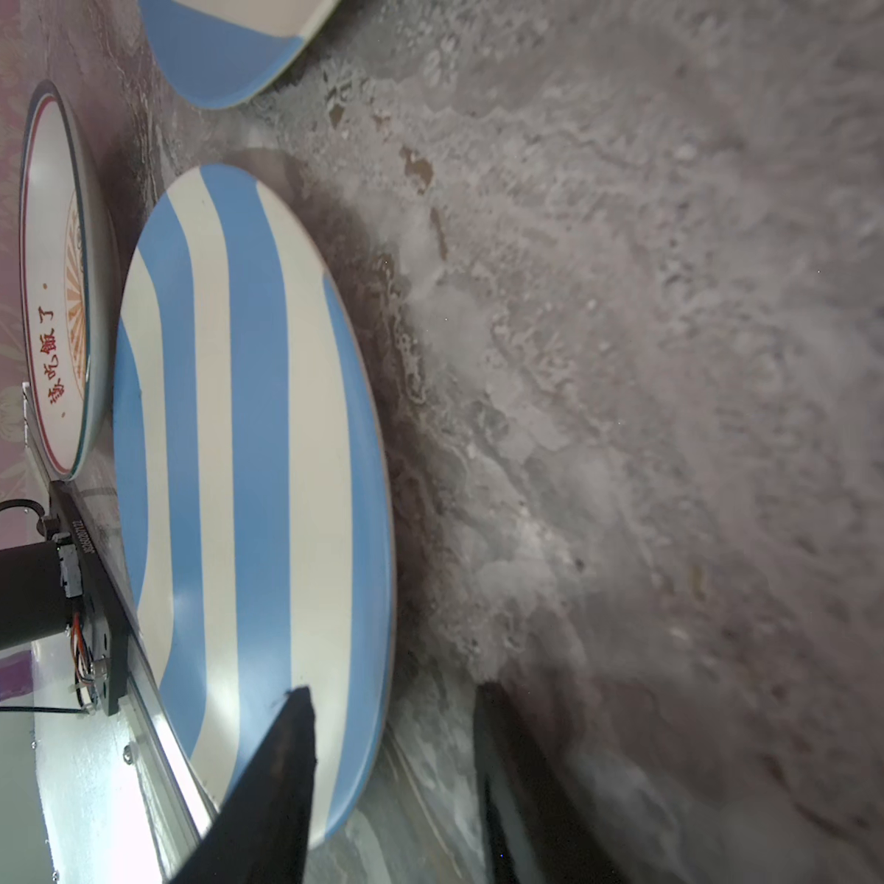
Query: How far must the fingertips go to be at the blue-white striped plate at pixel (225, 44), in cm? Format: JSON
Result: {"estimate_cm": 16.5}
